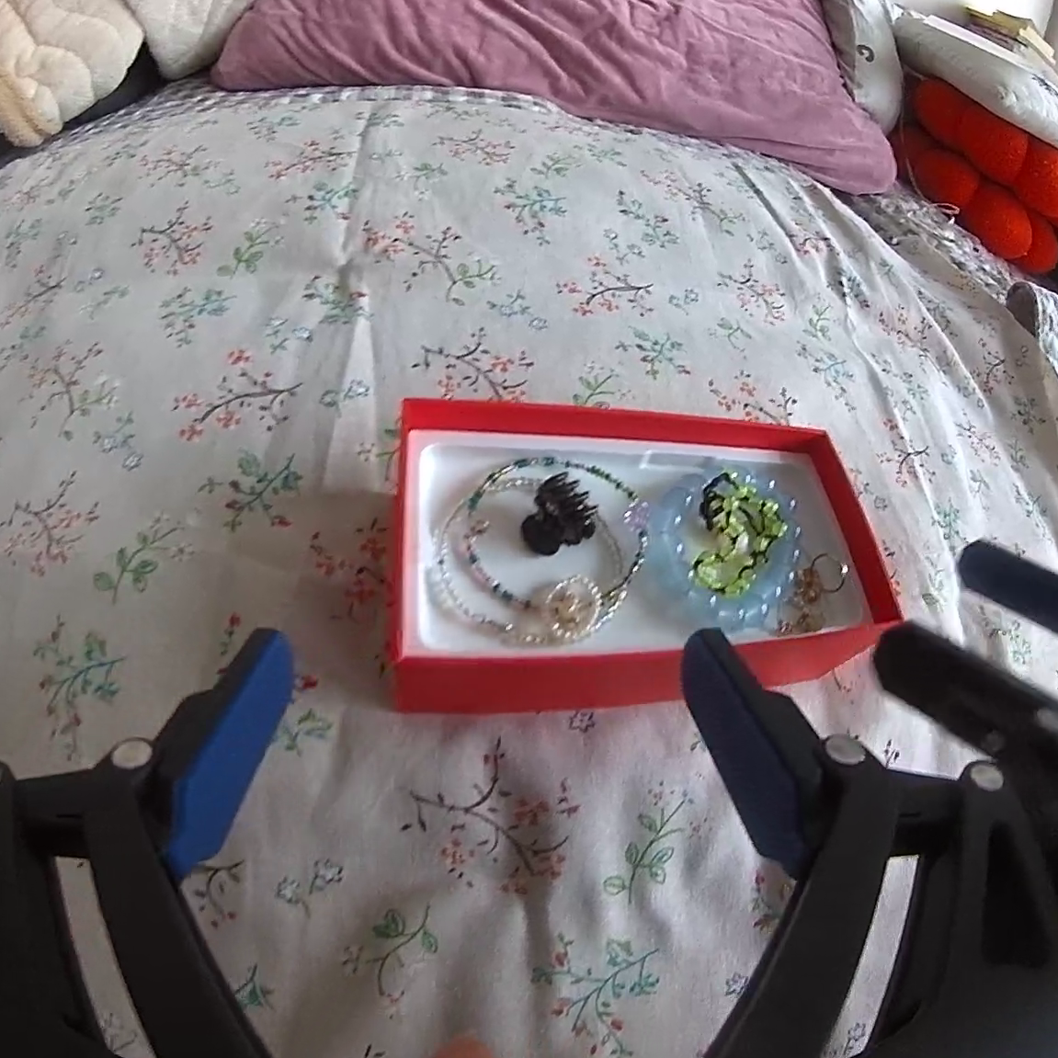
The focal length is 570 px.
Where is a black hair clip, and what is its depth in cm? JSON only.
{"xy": [565, 513], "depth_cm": 17.7}
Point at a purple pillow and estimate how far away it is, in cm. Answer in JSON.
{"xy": [668, 19], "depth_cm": 43.6}
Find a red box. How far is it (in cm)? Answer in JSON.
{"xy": [473, 683], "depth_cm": 15.1}
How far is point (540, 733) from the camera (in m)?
0.179
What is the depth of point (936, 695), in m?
0.089
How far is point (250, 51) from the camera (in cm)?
40.9
